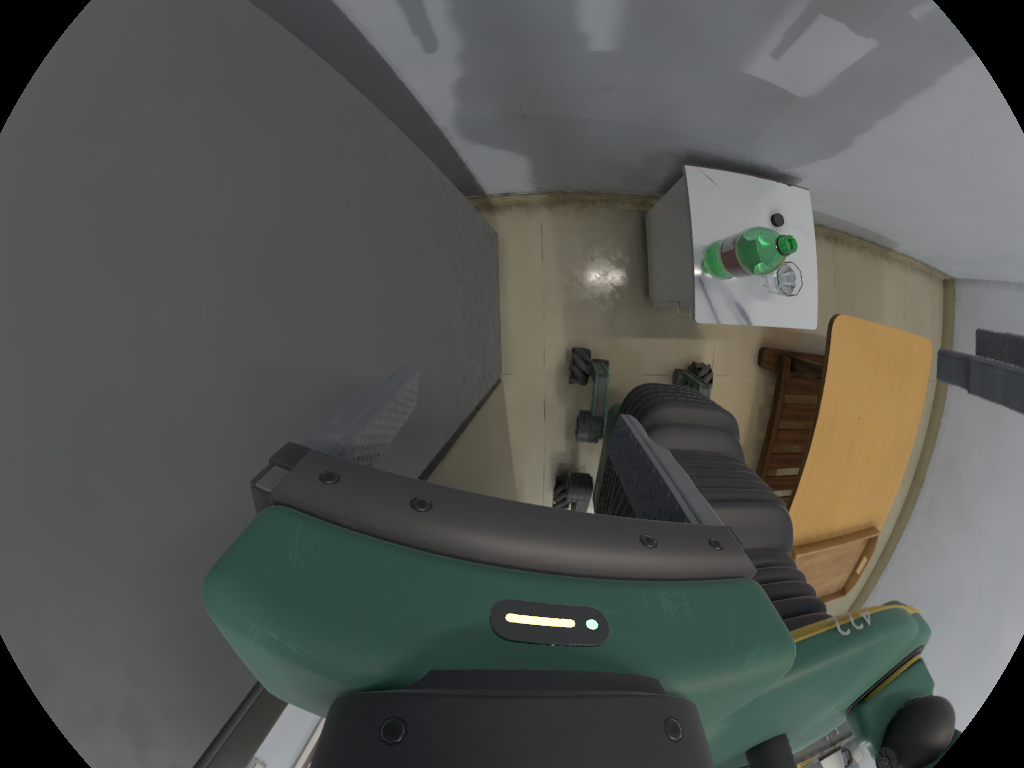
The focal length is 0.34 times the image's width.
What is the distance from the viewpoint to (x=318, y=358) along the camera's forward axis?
24.7cm

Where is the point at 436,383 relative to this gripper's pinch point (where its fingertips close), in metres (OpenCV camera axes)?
(-0.121, -0.016, 0.342)

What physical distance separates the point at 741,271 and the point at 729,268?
31 millimetres

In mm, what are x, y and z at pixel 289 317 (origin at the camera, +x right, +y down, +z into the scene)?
(-161, -48, 210)

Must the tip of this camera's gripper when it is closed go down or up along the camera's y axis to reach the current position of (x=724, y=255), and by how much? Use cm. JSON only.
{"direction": "up", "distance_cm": 23.5}

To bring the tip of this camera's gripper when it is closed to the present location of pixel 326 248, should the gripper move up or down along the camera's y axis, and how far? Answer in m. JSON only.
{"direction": "up", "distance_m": 0.129}

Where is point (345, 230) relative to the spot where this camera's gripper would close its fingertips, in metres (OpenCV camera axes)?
(-0.155, -0.156, 0.083)

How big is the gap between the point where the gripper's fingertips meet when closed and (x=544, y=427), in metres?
1.022

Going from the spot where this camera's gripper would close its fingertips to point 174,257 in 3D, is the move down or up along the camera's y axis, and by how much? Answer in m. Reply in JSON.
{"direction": "up", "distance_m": 0.081}

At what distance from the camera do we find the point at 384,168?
31.9 centimetres

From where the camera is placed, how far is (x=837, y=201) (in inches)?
22.10

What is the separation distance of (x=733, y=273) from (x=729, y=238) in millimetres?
62

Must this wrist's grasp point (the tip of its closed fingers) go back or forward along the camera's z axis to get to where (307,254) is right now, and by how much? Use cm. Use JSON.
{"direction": "forward", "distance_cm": 3.7}

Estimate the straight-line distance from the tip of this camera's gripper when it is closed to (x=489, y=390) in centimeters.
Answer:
79.4

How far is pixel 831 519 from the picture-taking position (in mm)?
673

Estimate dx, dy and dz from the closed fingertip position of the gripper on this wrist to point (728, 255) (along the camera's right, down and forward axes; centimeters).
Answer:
(35.9, -23.0, 28.3)

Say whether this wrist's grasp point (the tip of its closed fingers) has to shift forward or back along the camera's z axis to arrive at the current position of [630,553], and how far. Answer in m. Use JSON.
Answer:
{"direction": "back", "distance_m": 0.122}

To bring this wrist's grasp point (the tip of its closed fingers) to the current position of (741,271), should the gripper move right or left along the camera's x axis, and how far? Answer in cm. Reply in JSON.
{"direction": "right", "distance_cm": 37.6}

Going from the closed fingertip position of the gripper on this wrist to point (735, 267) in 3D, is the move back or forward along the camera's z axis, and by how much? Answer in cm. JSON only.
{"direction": "forward", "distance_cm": 28.0}

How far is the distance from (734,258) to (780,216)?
0.298 metres
